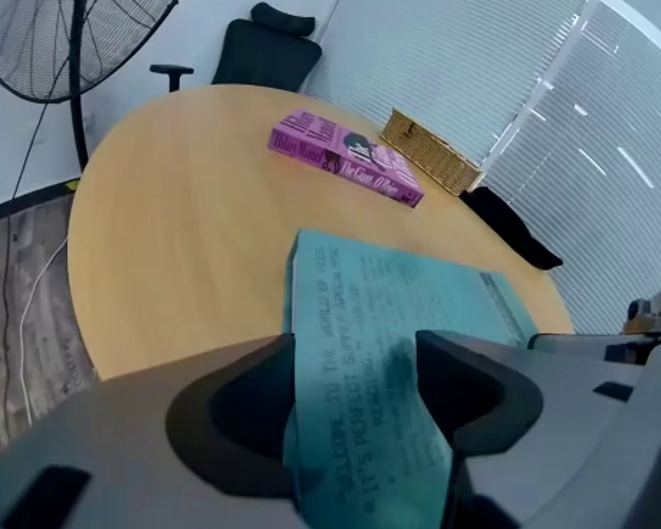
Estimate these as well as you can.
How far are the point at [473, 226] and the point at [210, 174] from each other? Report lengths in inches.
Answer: It comes to 18.1 in.
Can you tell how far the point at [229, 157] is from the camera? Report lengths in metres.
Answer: I'd estimate 0.215 m.
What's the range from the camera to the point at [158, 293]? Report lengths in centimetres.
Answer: 11.0 cm.
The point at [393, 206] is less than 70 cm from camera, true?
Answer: yep
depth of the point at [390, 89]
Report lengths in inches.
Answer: About 28.7 in from the camera.
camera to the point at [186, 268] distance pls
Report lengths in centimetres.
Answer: Its depth is about 12.6 cm.
